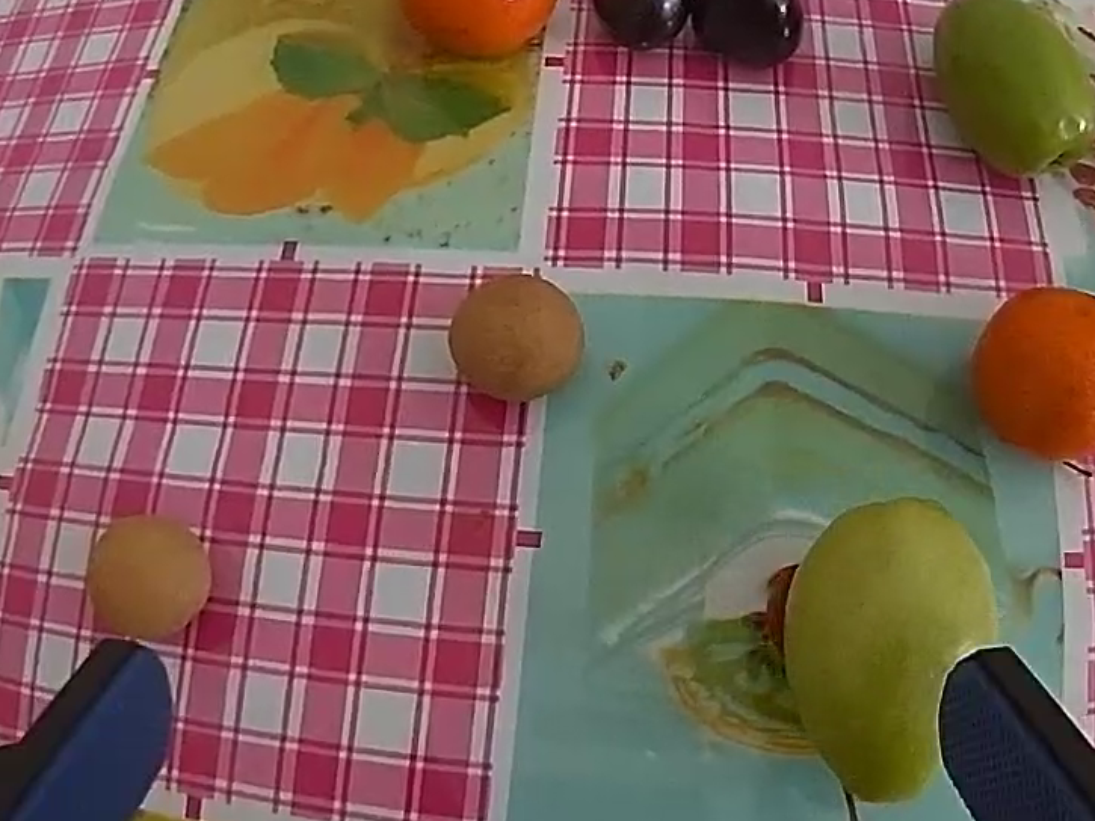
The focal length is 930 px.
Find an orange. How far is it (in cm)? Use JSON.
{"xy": [1056, 372], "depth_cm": 16.0}
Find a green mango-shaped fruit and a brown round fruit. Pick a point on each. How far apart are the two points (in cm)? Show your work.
Green mango-shaped fruit: at (1014, 86), depth ≈ 18.7 cm
Brown round fruit: at (511, 331), depth ≈ 18.1 cm
Gap in the image plane ≈ 12.8 cm
Depth gap = 18.7 − 18.1 = 0.6 cm
Distance = √(gap in the image plane² + depth gap²) = √(12.8² + 0.6²) = 12.8 cm
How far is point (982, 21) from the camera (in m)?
0.194
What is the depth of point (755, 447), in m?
0.189
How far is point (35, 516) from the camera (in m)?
0.192
